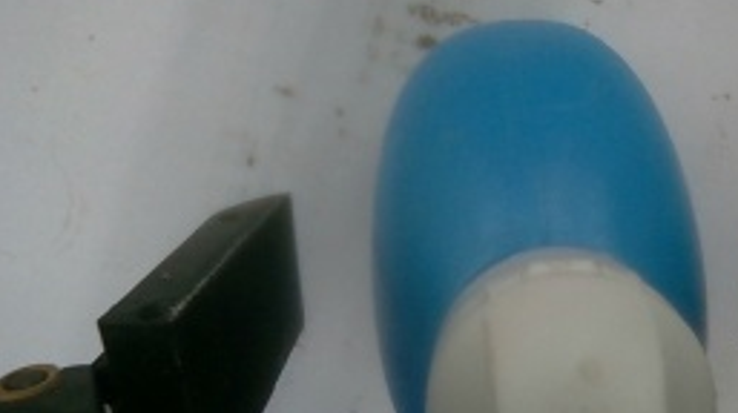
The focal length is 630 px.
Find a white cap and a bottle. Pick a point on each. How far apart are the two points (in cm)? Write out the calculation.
White cap: pixel (570, 385), depth ≈ 6.1 cm
Bottle: pixel (538, 268), depth ≈ 7.2 cm
Gap in the image plane ≈ 1.1 cm
Depth gap = 7.2 − 6.1 = 1.1 cm
Straight-line distance = √(gap in the image plane² + depth gap²) = √(1.1² + 1.1²) = 1.6 cm
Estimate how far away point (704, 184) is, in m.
0.254
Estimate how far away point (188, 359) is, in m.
0.072
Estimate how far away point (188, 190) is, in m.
0.254
